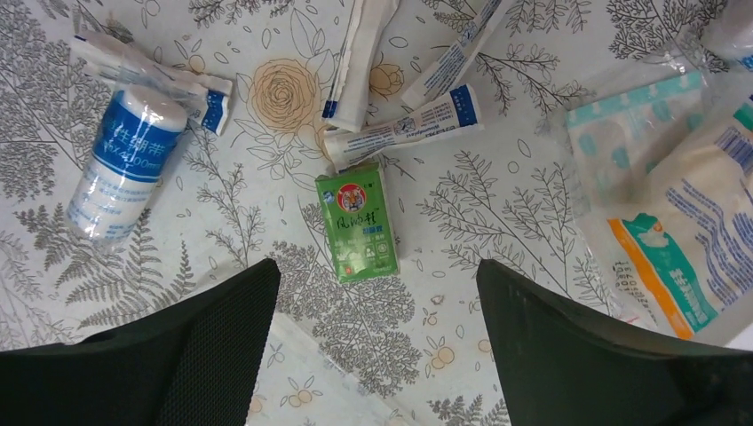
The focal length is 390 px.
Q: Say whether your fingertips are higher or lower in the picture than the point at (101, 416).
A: higher
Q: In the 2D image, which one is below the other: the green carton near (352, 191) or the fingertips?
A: the fingertips
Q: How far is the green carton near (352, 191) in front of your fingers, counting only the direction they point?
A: 6 centimeters
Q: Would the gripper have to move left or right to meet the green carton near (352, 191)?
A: left
